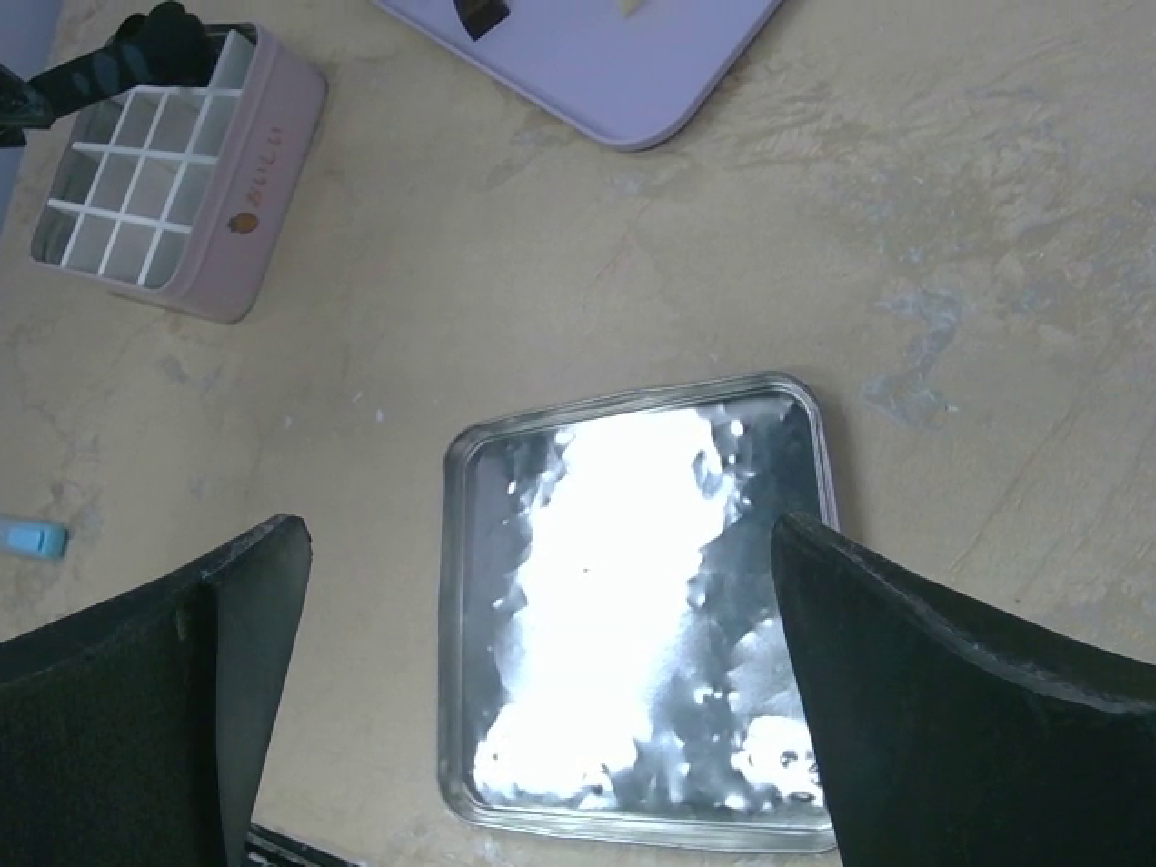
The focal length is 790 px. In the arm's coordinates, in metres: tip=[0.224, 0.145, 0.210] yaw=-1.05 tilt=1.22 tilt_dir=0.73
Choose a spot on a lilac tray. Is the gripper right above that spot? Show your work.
Lilac tray: at (615, 71)
Going straight down, the gripper lands at: (788, 599)
Error right in the image ≈ -0.063 m
Error up in the image ≈ 0.274 m
Image right, in the arm's axes = (cos(yaw), sin(yaw)) = (cos(-1.05), sin(-1.05)) = (0.498, -0.867)
Image up, in the arm's axes = (-sin(yaw), cos(yaw)) = (0.867, 0.498)
Move = error right × image right + error up × image up = -0.063 × (0.498, -0.867) + 0.274 × (0.867, 0.498) = (0.206, 0.191) m
Goal = tip + move = (0.224, 0.145) + (0.206, 0.191) = (0.430, 0.336) m
Length of the move = √(0.206² + 0.191²) = 0.281 m
Lined up (within 0.02 m)? 0.281 ≥ 0.02, so no
